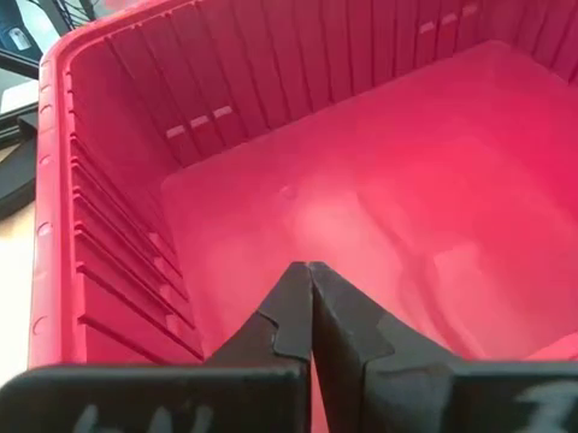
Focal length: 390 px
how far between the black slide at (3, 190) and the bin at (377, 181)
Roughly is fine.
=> approx. 489 mm
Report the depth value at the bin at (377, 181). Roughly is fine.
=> approx. 468 mm
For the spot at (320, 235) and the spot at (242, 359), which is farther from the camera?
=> the spot at (320, 235)
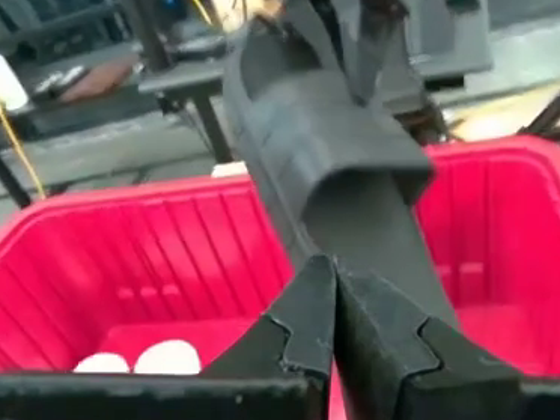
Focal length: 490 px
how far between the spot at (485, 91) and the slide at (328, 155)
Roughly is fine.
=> approx. 2646 mm
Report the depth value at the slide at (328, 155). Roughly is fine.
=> approx. 258 mm
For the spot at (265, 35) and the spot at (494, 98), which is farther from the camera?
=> the spot at (494, 98)
